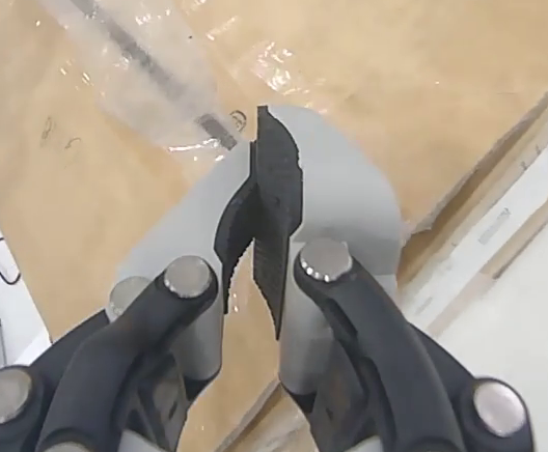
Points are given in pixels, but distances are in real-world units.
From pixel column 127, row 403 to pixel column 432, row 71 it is 12.2 cm.
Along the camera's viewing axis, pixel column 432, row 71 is 14.6 cm out.
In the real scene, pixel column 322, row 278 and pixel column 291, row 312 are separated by 1.0 cm, point to point.
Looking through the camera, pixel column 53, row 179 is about 23.8 cm away.
